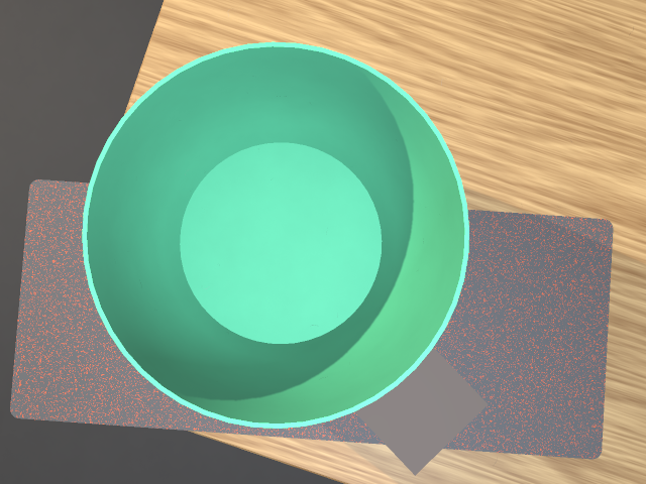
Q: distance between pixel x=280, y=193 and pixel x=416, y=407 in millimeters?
232
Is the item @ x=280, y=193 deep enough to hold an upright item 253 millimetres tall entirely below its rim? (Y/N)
N.
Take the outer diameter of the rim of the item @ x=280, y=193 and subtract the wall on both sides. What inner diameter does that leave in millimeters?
242
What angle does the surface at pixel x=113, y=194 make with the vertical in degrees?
2
